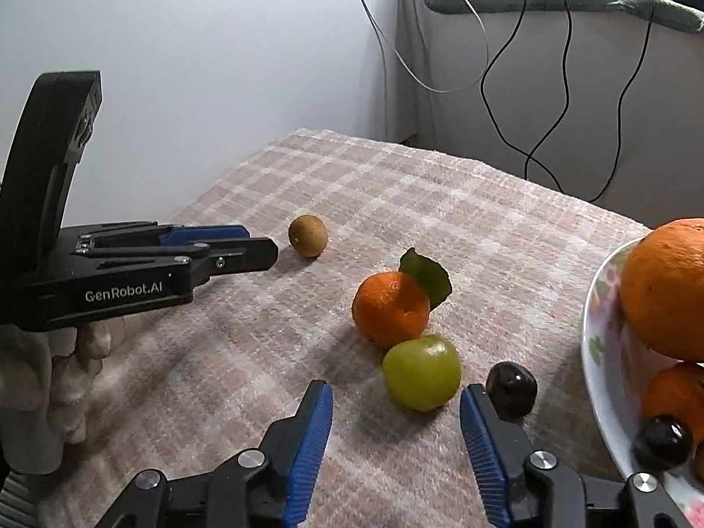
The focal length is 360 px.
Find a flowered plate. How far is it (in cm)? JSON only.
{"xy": [610, 370], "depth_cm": 12.9}
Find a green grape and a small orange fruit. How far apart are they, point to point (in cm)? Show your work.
Green grape: pixel (423, 368), depth ≈ 14.4 cm
Small orange fruit: pixel (391, 308), depth ≈ 16.0 cm
Gap in the image plane ≈ 2.8 cm
Depth gap = 16.0 - 14.4 = 1.6 cm
Straight-line distance = √(gap in the image plane² + depth gap²) = √(2.8² + 1.6²) = 3.2 cm
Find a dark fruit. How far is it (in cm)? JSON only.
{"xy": [510, 383], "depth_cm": 13.8}
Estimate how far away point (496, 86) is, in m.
0.46
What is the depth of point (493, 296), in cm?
19.6
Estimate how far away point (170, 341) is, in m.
0.20
